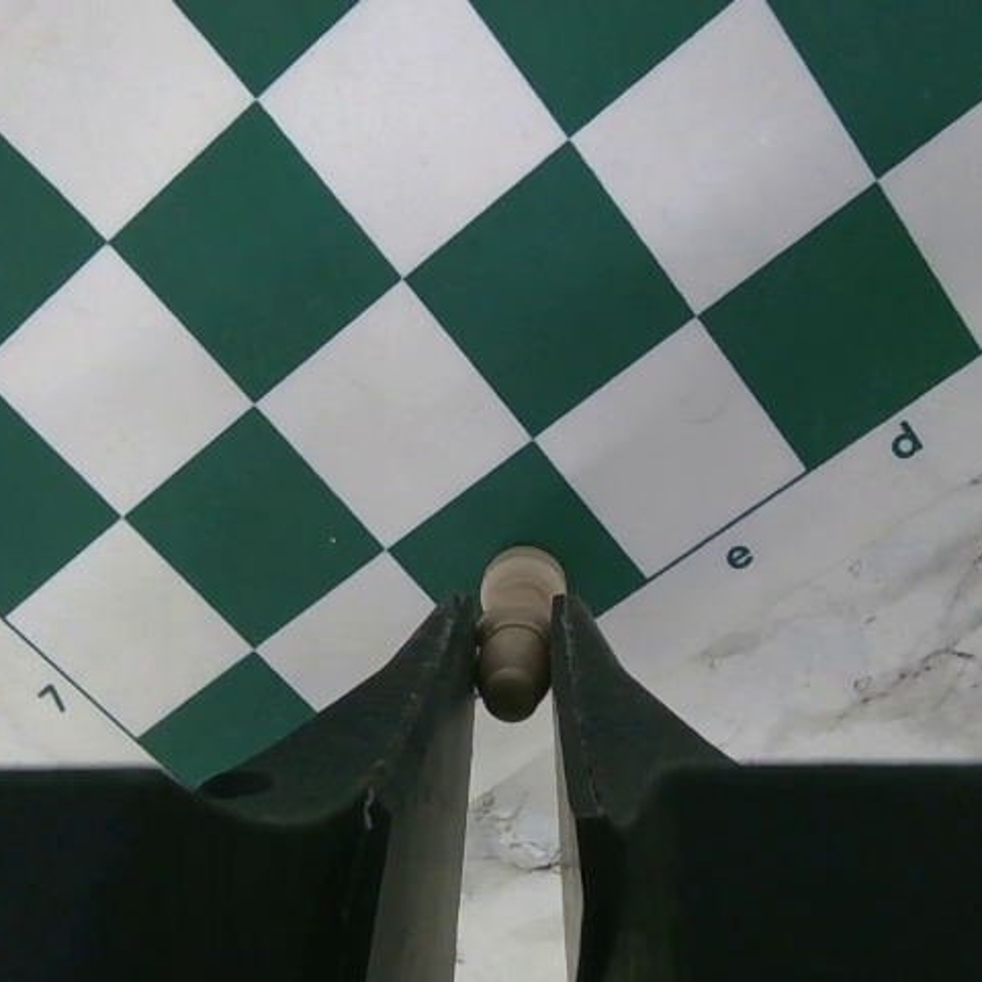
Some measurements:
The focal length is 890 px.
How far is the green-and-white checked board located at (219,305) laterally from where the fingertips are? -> Left by 5 centimetres.
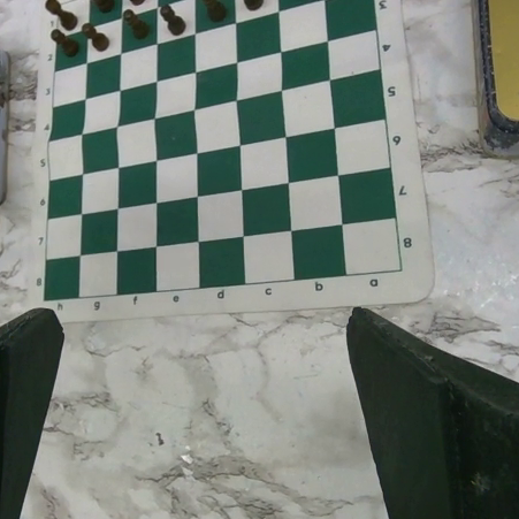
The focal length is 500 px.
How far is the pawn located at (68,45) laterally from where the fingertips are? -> Left by 14 centimetres.
